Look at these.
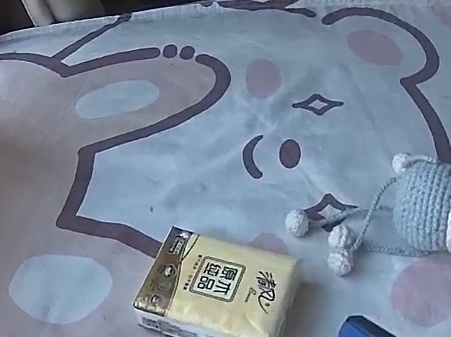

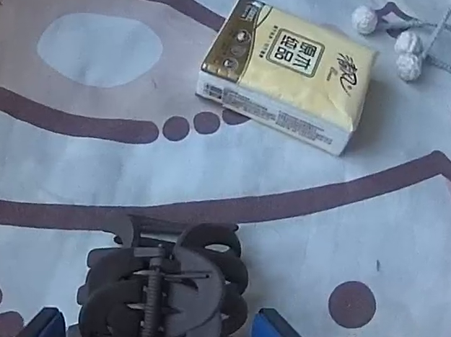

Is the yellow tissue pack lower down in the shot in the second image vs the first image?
no
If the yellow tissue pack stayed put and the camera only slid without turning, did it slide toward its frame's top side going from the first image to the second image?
no
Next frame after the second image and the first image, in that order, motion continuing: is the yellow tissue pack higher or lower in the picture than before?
lower
